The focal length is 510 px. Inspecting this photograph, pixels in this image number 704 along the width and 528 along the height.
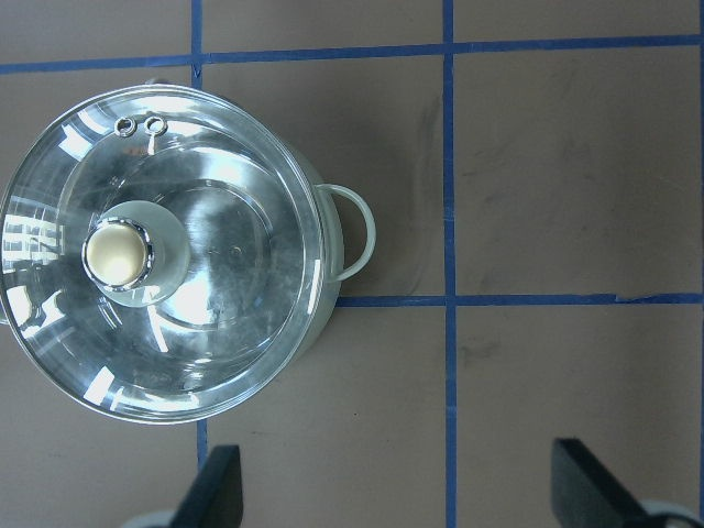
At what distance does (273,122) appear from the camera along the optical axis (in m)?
0.487

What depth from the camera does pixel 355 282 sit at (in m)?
0.485

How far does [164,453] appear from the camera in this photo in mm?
504

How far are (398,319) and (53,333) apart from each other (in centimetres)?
28.6

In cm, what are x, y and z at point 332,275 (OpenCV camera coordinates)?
(-1.9, 1.1, 37.7)

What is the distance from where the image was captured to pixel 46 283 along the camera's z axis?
15.19 inches

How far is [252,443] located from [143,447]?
111mm

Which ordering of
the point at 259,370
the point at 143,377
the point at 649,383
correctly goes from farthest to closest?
the point at 649,383 > the point at 143,377 > the point at 259,370

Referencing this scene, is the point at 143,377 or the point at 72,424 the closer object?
the point at 143,377

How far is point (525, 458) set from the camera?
1.572ft

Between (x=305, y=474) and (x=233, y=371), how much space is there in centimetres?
17.4

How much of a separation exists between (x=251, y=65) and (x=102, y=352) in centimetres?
29.1

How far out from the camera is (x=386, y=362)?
0.485m

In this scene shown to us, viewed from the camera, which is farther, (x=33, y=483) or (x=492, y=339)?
(x=33, y=483)

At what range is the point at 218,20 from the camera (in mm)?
488

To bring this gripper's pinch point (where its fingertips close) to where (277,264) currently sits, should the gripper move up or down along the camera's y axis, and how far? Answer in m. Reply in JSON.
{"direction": "up", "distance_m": 0.057}

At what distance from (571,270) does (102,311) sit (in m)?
0.412

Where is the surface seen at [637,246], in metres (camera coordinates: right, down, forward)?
(0.257, -0.013, 0.467)

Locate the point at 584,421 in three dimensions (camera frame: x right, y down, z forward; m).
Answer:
(0.211, 0.151, 0.474)

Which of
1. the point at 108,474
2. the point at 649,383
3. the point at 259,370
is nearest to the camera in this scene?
the point at 259,370

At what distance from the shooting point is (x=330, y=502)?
493 millimetres

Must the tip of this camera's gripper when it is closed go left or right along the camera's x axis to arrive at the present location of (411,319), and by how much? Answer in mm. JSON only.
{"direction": "right", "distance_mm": 40}

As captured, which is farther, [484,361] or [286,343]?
[484,361]

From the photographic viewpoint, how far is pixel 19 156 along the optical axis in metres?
0.506

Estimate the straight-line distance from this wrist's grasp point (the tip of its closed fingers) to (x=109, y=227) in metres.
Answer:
0.226

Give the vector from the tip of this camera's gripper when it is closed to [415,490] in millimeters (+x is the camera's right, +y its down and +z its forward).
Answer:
(43, 160, 327)
